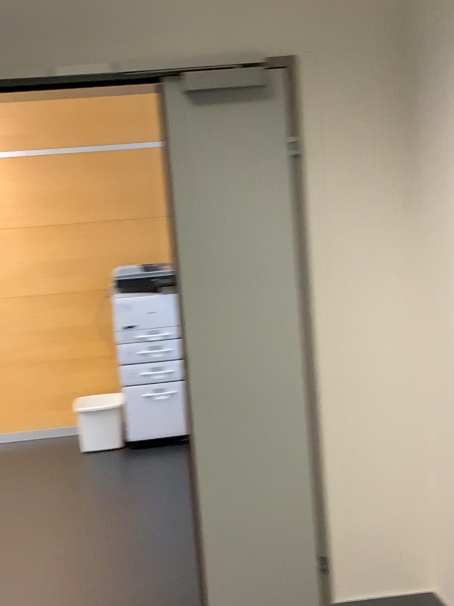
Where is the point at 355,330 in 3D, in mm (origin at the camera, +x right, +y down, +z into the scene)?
(458, 98, 3014)

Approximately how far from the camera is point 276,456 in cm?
300

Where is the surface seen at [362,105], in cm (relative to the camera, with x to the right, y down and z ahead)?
(47, -69, 295)

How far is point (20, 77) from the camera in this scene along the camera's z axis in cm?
275

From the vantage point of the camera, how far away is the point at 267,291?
2.95 metres

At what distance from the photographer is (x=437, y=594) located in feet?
9.61

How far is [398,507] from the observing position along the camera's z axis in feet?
10.1

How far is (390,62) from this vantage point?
293cm

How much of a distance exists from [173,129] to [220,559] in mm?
1519

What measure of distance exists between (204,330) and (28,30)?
1.16 metres

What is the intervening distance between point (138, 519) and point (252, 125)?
2.39 meters

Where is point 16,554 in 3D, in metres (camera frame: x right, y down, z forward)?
(-1.01, 1.20, 3.95)

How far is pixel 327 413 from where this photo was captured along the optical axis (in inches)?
119

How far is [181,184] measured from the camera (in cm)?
287

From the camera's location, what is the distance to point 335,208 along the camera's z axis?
2964mm
